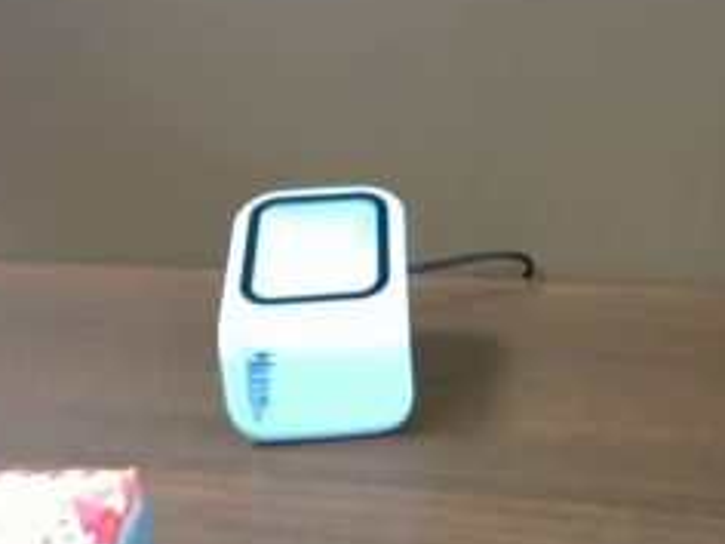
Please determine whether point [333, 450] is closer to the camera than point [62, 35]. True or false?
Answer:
True.
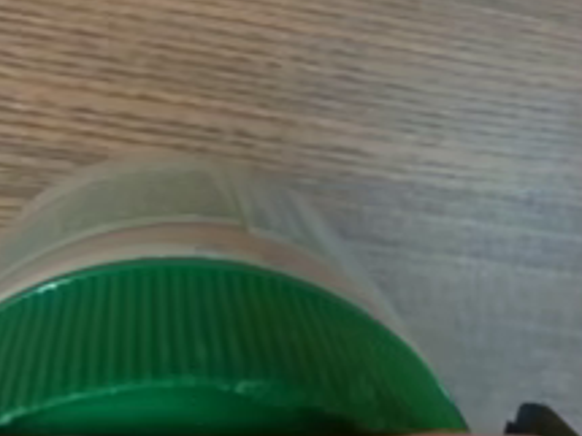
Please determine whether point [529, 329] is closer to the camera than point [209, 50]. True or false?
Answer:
False.
